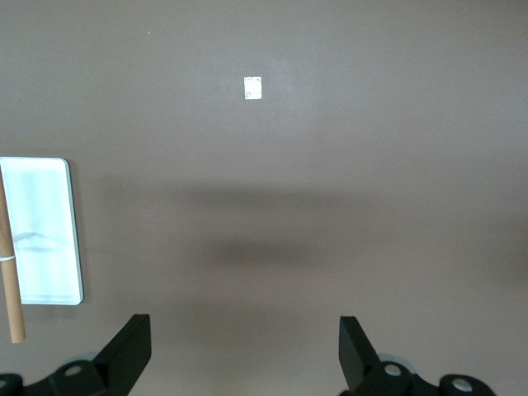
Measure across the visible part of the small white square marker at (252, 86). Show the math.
Real size ≈ 3.1 cm
Endpoints: (252, 77), (252, 99)
Apparent size = 99 − 77 = 22 px
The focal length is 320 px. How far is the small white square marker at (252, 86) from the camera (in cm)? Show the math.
Depth = focal length × real size ÷ apparent size = 320 × 3.1 ÷ 22 = 45.1 cm
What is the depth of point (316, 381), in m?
0.560
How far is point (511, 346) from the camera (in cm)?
54.1
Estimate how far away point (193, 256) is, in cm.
51.1
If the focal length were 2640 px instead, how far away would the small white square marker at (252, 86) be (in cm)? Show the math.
Depth = focal length × real size ÷ apparent size = 2640 × 3.1 ÷ 22 = 372.0 cm
